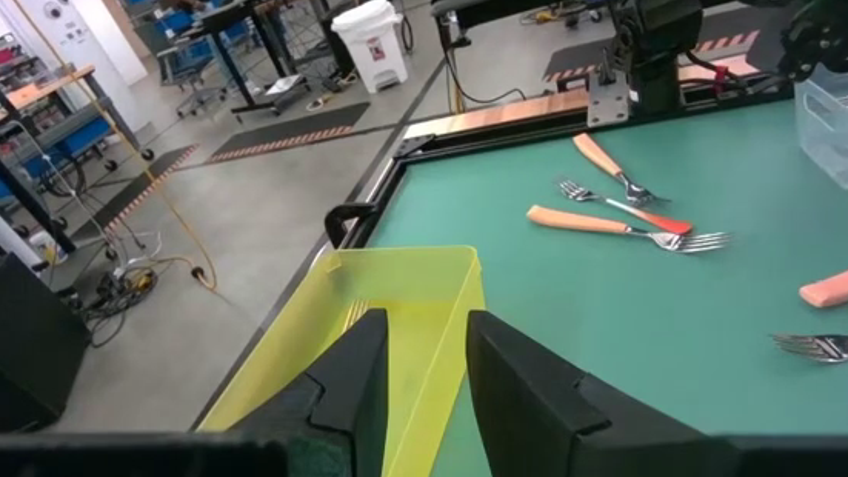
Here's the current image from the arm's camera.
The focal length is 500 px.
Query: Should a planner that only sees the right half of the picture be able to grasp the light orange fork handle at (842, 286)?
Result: Yes
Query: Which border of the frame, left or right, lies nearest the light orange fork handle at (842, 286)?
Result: Right
